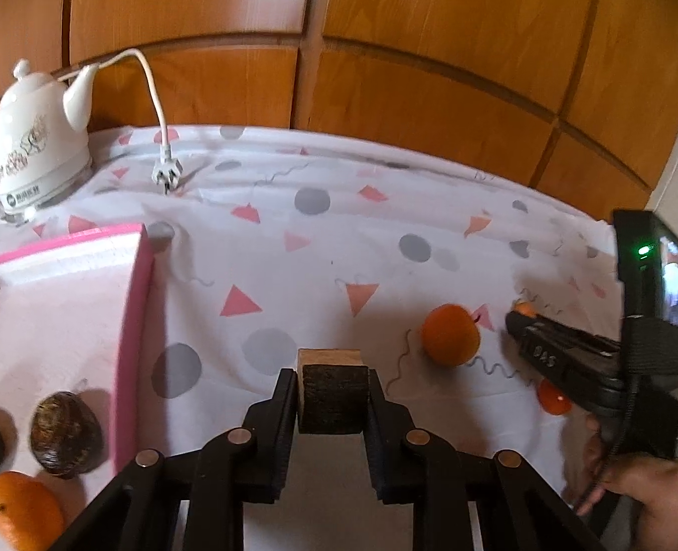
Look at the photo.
Pixel x=309, y=311 sits 19 cm from the camera.
The nearer to the camera, of pixel x=238, y=144 and pixel x=187, y=418, is pixel x=187, y=418.
In camera coordinates, pixel x=196, y=207 has a depth of 23 cm.
Going straight from pixel x=309, y=311 to pixel x=526, y=145 covers 42 cm.
